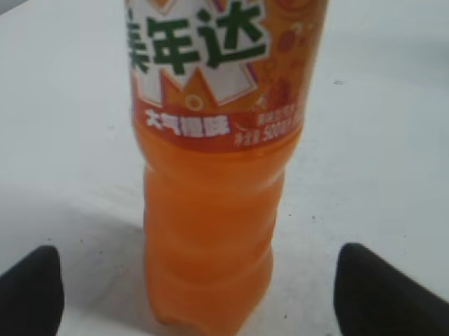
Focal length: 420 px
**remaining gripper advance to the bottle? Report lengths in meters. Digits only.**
0.005

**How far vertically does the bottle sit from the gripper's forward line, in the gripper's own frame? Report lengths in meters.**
up 0.066

